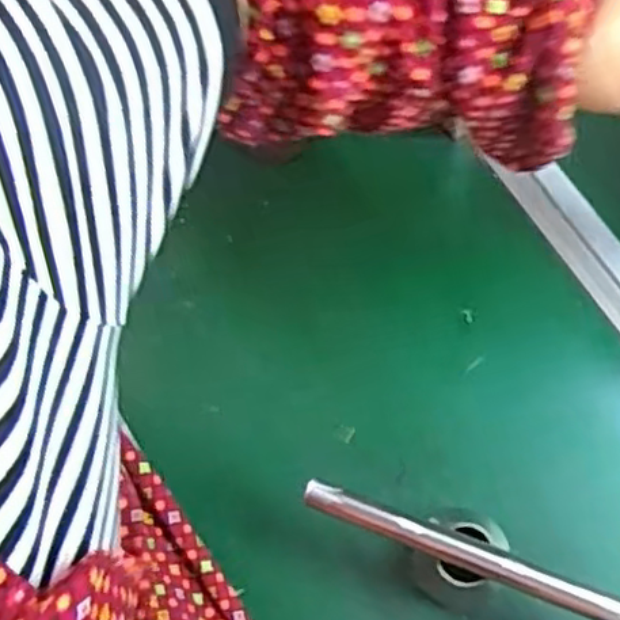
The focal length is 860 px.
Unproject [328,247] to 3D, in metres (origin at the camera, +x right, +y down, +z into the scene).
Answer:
(0.014, -0.046, 0.638)

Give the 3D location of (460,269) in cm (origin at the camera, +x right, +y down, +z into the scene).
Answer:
(11.0, -3.0, 62.0)

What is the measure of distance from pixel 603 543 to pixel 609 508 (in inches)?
0.93

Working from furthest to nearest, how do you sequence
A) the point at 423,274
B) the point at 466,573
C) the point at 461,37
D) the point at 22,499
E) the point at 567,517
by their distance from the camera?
the point at 423,274 → the point at 567,517 → the point at 466,573 → the point at 461,37 → the point at 22,499

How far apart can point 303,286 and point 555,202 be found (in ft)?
0.62

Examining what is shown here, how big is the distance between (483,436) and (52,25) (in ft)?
1.30

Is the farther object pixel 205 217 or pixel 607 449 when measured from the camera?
pixel 205 217

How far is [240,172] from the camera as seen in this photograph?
2.119 feet

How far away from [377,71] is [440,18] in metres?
0.04

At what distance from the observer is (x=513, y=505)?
561mm

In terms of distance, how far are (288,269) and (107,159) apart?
0.32 metres

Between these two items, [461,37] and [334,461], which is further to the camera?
[334,461]

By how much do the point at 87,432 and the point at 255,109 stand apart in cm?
17.4

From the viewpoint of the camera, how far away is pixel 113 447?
32.9cm

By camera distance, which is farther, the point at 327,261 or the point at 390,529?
the point at 327,261

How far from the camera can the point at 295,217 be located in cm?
64.4

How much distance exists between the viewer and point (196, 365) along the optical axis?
0.62 metres

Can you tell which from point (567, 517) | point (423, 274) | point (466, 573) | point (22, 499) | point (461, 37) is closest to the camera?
point (22, 499)

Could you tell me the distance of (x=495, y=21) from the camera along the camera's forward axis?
37.0 centimetres

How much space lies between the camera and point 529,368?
1.933ft

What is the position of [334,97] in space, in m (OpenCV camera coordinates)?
(0.011, -0.096, 0.388)

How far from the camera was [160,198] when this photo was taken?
0.34 metres

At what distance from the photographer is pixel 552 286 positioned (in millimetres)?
599
